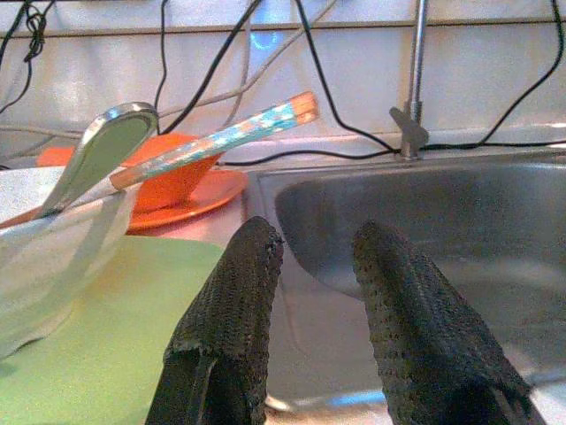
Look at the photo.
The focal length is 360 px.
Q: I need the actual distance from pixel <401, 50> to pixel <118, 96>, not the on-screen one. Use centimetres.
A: 43 cm
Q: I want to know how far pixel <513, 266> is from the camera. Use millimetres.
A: 538 mm
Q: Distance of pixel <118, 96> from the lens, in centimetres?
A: 52 cm
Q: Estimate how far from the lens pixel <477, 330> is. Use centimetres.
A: 6 cm
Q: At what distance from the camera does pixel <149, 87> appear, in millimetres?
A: 515 mm
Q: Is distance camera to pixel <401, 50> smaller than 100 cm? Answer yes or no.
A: yes
